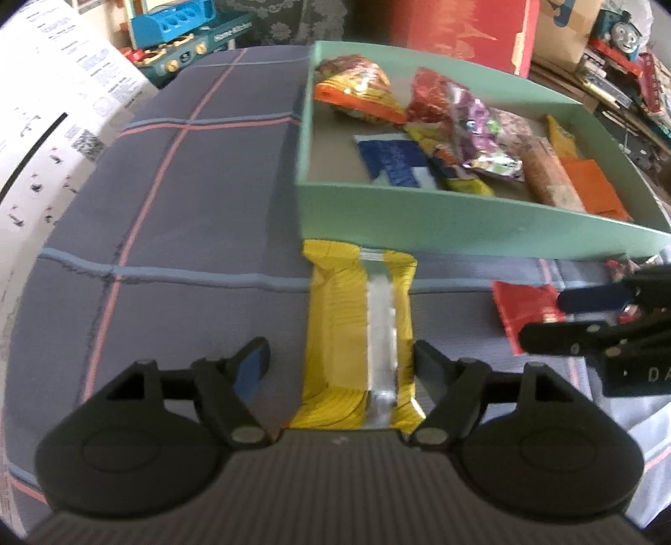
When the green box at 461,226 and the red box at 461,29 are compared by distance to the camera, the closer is the green box.
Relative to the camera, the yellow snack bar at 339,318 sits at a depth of 5.9 inches.
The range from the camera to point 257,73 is 13.1 inches.
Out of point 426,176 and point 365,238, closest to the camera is point 365,238.
